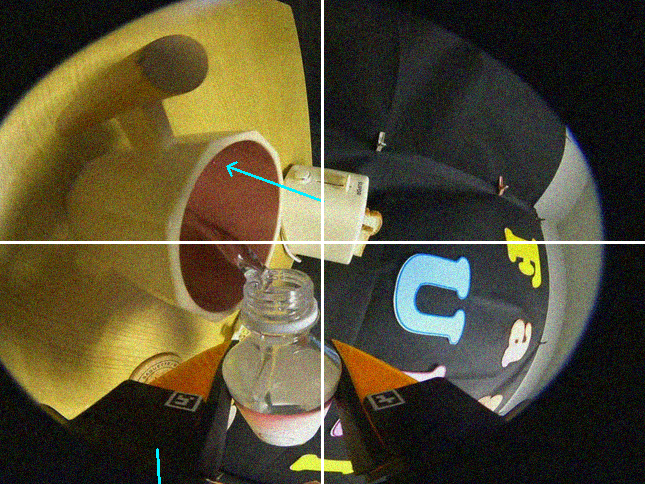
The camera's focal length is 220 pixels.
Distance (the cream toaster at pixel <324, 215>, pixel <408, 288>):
43.2 centimeters
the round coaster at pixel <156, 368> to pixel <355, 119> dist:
116.1 centimeters
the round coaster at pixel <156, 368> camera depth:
13.4 centimeters
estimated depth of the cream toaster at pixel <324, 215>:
36.6 centimeters
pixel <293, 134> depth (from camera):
42.1 centimeters
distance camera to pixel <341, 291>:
62.4 centimeters
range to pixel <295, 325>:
8.4 centimeters
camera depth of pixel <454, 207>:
84.0 centimeters
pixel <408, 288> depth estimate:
63.5 centimeters
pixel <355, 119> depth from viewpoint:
89.1 centimeters
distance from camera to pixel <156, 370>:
13.3 centimeters
